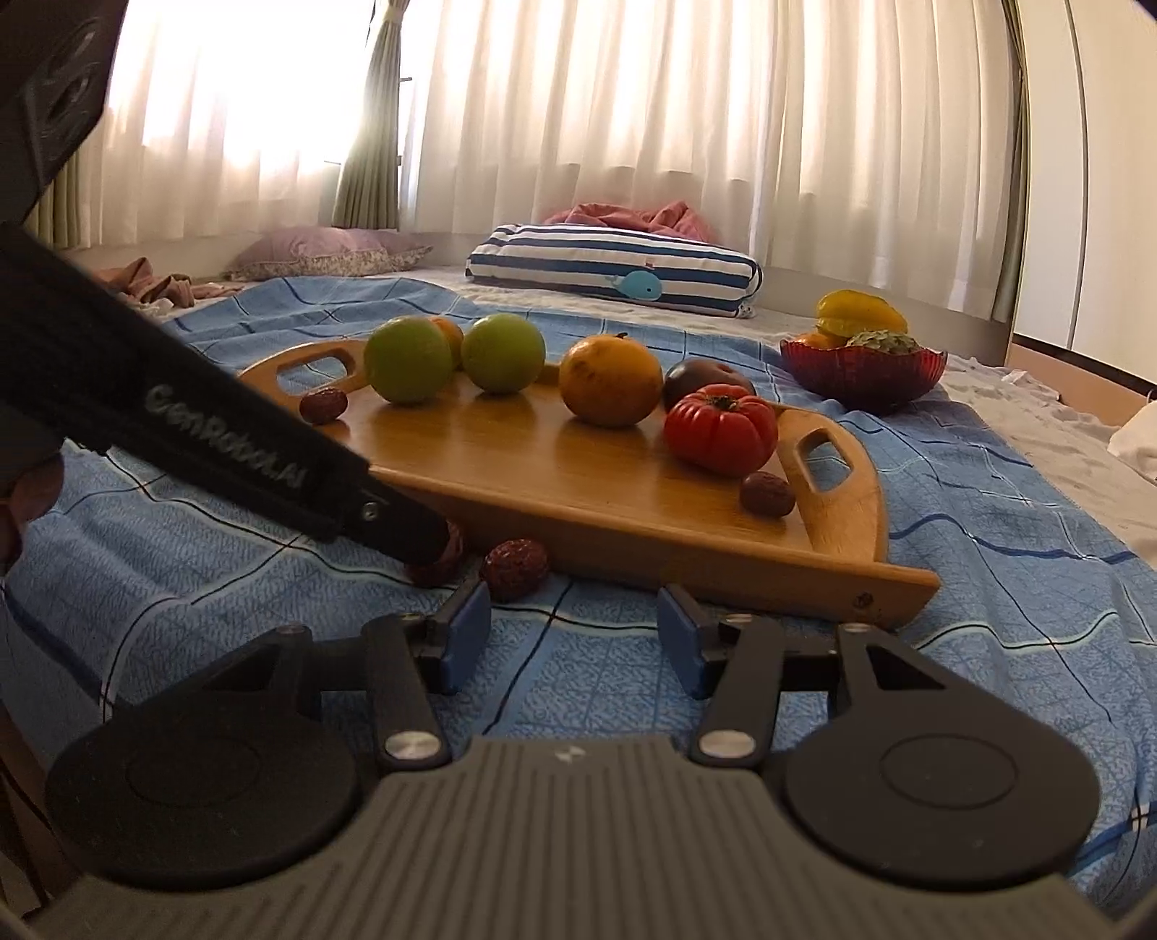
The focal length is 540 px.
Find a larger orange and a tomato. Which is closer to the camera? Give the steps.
Larger orange: at (608, 377), depth: about 31.7 cm
Tomato: at (721, 429), depth: about 27.0 cm
Compare the depths: 27.0 < 31.7
Closer: tomato
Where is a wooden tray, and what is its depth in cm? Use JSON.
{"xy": [528, 442], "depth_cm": 30.5}
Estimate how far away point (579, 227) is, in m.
1.29
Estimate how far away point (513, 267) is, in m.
1.26
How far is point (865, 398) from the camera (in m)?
0.53
